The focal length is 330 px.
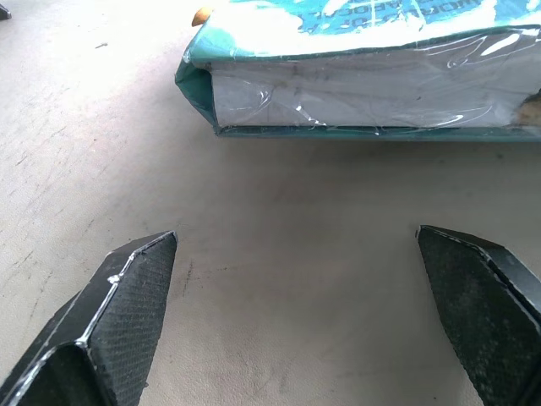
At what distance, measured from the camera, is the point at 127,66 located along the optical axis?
0.668ft

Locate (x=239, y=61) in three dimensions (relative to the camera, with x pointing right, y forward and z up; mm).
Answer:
(-7, 88, 38)

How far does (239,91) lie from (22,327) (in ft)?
0.333

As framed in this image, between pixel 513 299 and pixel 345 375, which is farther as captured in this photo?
pixel 345 375

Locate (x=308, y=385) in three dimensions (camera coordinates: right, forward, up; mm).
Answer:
(10, 84, -46)

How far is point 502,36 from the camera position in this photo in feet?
0.241

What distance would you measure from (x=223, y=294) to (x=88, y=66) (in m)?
0.190

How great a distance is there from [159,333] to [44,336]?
0.093ft

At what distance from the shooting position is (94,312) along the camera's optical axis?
6.0 centimetres

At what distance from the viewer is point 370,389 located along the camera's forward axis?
81 mm

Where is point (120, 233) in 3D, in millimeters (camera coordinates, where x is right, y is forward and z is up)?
(-55, 124, -11)

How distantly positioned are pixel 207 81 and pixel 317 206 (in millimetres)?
53

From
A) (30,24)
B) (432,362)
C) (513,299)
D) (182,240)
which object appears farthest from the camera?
(30,24)

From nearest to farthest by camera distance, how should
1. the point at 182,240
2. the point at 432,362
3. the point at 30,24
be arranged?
the point at 432,362 → the point at 182,240 → the point at 30,24

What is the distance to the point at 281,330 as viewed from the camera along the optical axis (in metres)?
0.093

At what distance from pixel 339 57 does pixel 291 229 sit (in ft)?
0.176

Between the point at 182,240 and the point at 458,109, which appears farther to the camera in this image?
the point at 182,240

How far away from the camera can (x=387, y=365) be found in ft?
0.274

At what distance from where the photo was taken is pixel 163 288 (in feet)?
0.281

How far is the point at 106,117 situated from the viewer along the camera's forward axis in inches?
6.85

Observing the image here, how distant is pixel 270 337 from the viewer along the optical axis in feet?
0.302

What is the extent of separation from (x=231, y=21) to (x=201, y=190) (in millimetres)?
59
